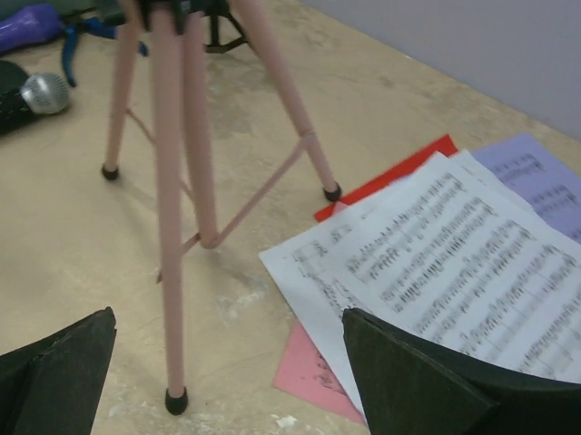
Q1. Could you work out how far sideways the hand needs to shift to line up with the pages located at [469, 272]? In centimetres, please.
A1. For the pages located at [469, 272]: 24.4 centimeters to the right.

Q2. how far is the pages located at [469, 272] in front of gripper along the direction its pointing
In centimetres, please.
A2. 17.4 centimeters.

